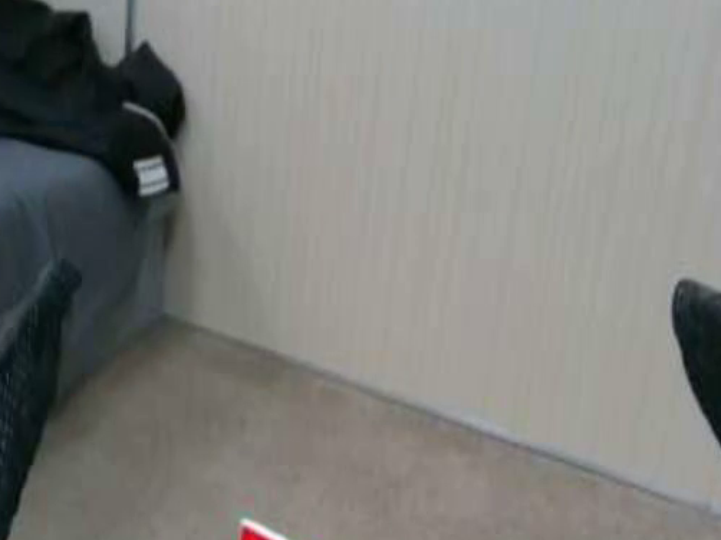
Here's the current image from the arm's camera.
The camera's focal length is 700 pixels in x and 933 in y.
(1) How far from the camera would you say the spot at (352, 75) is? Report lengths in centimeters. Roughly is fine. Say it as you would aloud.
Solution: one hundred twenty-two centimetres
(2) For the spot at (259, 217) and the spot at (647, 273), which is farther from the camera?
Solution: the spot at (259, 217)
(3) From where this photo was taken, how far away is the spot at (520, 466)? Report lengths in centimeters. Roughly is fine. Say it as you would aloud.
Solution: one hundred sixteen centimetres
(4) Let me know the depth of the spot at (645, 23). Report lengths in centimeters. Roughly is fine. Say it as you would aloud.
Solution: one hundred eight centimetres
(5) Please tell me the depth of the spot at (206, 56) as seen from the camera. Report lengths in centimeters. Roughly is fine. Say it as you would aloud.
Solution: one hundred twenty-nine centimetres
